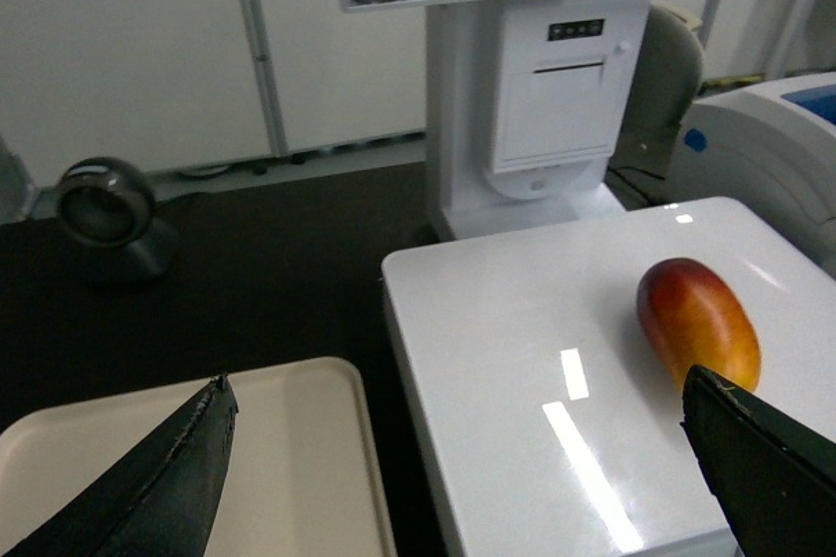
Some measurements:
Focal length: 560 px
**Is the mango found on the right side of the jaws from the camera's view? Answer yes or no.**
yes

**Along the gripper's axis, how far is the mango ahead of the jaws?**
20.7 cm

